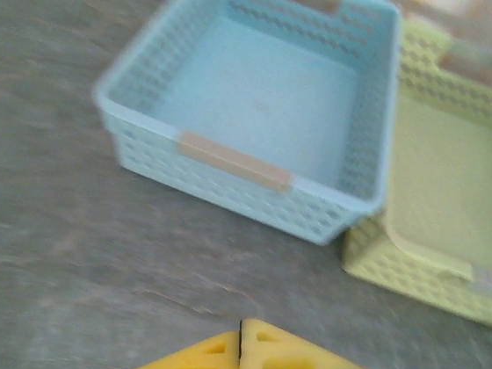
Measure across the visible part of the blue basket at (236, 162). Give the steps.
True size: about 22.3 cm
Opposite edges: (104, 122), (392, 122)
Size in pixels = 392 - 104 = 288 px
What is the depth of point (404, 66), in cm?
40.8
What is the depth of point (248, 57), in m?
0.410
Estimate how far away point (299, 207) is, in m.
0.260
